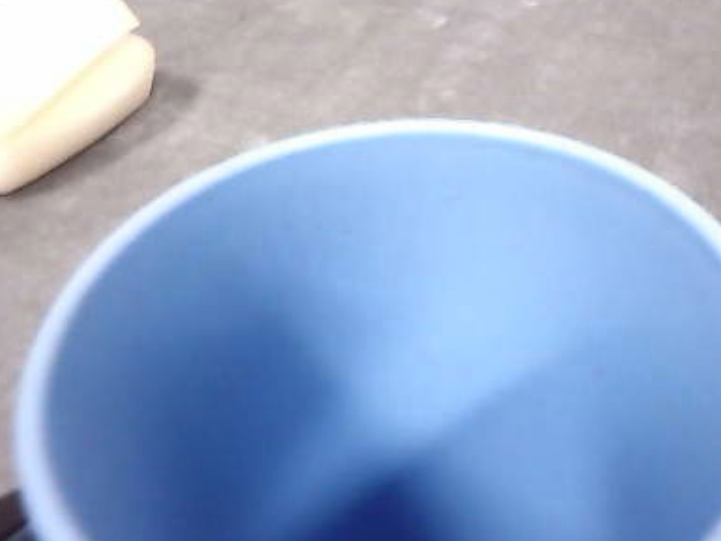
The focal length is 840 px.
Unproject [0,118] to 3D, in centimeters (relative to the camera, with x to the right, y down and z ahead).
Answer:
(-11.4, -4.8, 28.2)

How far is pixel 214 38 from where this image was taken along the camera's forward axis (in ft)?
1.241

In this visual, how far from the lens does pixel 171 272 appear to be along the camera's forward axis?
0.115 meters

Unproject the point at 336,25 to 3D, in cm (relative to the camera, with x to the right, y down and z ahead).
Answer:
(-1.0, -10.8, 37.9)

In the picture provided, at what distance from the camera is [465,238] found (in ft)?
0.429

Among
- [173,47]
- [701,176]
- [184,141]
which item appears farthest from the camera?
[173,47]

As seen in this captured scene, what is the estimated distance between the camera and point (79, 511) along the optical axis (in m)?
0.084

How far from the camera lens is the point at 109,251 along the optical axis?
0.107 m

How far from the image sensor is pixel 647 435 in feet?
0.384

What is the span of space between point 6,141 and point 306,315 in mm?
189

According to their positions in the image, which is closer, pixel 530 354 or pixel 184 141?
pixel 530 354

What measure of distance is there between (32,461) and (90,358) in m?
0.019

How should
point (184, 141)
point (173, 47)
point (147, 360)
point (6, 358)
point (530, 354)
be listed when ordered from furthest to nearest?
1. point (173, 47)
2. point (184, 141)
3. point (6, 358)
4. point (530, 354)
5. point (147, 360)

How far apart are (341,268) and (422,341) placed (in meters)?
0.020

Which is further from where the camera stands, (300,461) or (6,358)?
(6,358)

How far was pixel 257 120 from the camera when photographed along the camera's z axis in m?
0.327

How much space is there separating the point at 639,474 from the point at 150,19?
13.37 inches

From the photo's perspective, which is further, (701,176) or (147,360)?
(701,176)

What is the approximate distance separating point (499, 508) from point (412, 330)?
1.70 inches

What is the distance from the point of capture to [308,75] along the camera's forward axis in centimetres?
34.9

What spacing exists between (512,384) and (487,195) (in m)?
0.035

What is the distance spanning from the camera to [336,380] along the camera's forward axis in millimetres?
144

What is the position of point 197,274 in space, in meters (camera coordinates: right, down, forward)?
(-0.022, 0.001, 0.119)
